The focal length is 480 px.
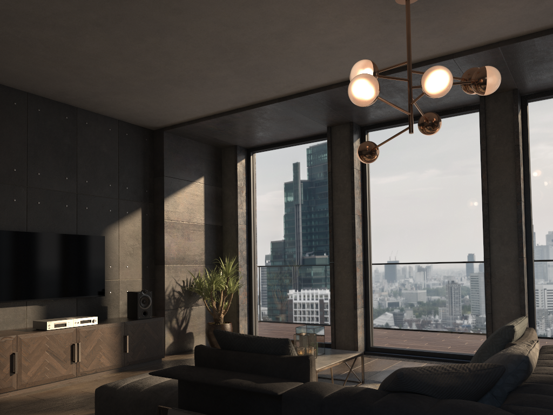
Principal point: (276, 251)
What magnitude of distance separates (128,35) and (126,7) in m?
0.43

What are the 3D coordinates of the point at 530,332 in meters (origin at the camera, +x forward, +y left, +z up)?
(3.17, -1.68, -0.54)

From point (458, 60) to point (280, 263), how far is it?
371cm

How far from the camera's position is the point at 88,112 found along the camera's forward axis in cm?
571

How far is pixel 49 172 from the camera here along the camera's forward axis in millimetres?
5280

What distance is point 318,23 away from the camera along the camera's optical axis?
3.77 metres

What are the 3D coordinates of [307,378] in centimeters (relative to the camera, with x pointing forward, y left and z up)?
(233, -15, -62)

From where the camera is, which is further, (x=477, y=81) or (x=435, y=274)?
(x=435, y=274)

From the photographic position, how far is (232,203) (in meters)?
7.28

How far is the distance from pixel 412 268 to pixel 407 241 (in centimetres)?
35

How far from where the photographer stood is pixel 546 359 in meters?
2.71

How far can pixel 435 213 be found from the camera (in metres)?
5.83

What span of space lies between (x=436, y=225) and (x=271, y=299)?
2640mm

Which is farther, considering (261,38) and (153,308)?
(153,308)

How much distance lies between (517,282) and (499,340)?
8.54ft

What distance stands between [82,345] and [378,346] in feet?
11.7

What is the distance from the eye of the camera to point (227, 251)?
731cm

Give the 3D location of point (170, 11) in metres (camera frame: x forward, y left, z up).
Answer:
(3.56, 0.79, 1.79)

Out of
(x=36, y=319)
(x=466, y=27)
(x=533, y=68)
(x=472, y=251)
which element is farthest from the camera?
(x=472, y=251)

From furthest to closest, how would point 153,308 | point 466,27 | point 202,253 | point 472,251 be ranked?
1. point 202,253
2. point 153,308
3. point 472,251
4. point 466,27

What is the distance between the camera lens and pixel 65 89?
16.5 feet

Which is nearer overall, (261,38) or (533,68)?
(261,38)

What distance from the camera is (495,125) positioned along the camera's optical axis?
523 cm
